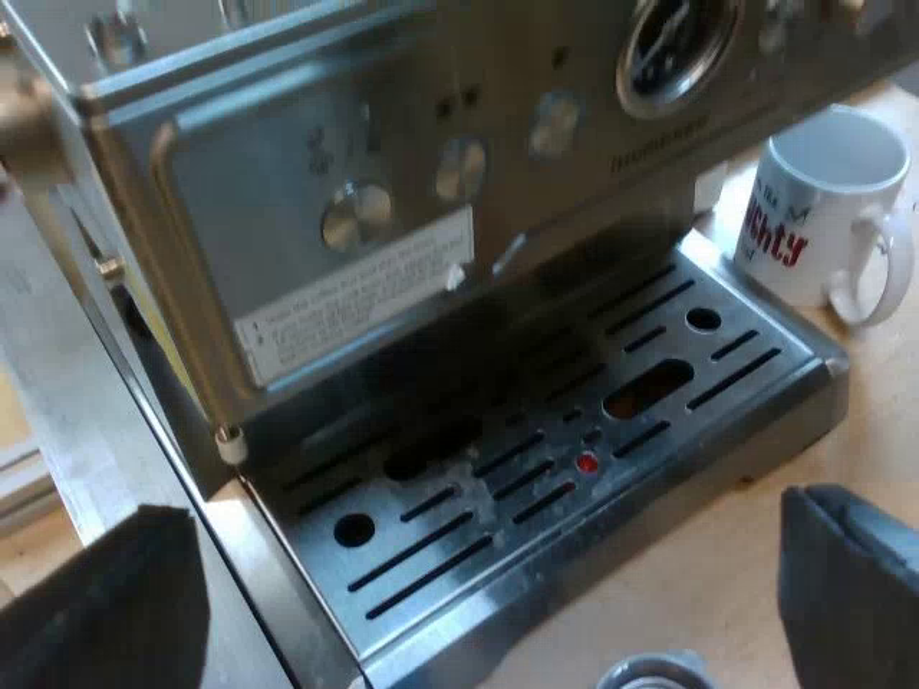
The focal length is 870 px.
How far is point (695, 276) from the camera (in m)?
0.502
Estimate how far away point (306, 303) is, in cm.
21.5
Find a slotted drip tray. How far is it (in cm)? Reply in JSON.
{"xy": [720, 359], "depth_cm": 46.2}
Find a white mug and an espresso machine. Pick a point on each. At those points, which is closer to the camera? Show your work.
White mug: at (820, 201), depth ≈ 49.7 cm
Espresso machine: at (432, 188), depth ≈ 21.5 cm
Depths: 21.5 < 49.7
Closer to the camera: espresso machine
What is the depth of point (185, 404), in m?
0.374
